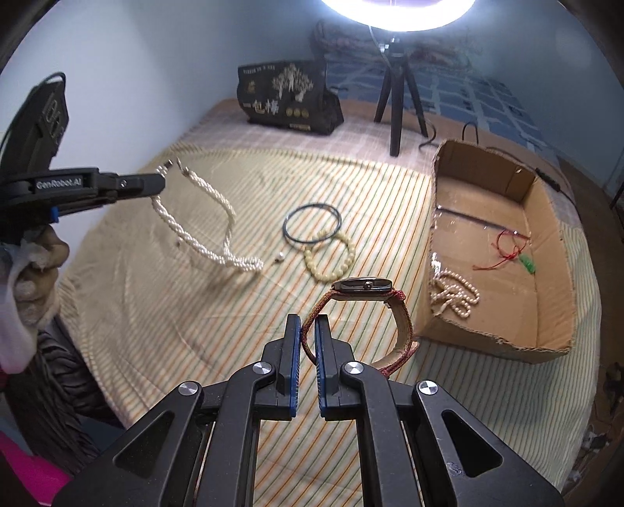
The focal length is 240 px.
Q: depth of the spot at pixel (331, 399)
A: 6.8 cm.
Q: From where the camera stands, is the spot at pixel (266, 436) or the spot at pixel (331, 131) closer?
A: The spot at pixel (266, 436).
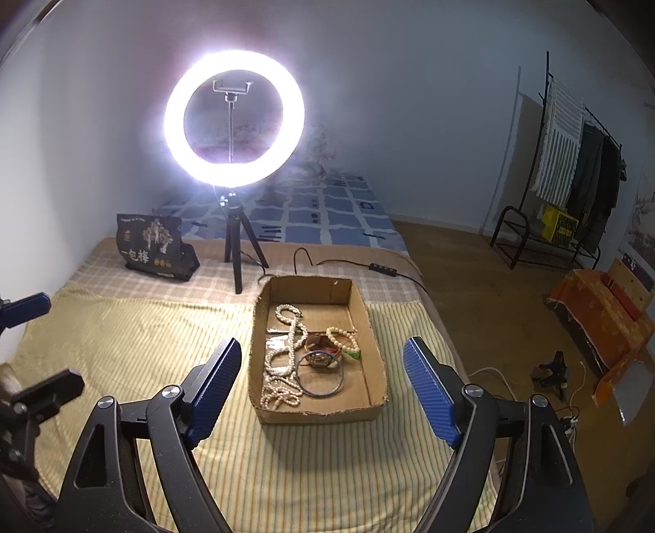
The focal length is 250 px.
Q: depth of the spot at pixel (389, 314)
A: 48.3 cm.
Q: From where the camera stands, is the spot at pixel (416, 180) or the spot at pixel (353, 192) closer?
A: The spot at pixel (353, 192).
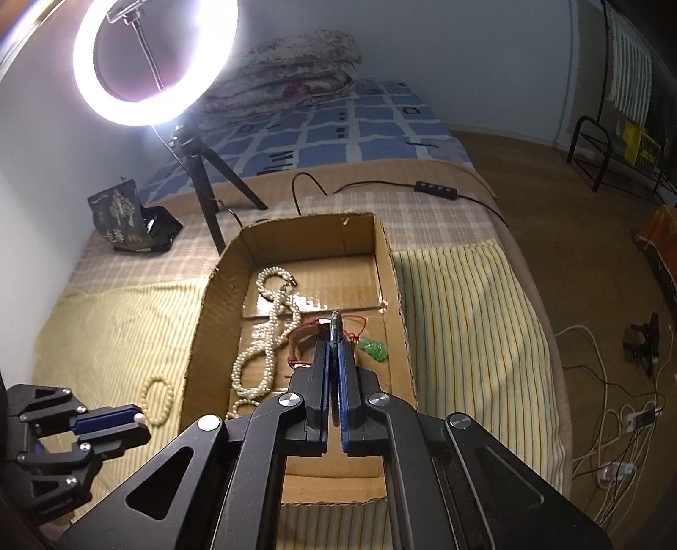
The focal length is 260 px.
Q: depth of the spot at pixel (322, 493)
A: 13.5 cm.
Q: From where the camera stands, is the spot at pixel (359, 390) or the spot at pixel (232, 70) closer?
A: The spot at pixel (359, 390).
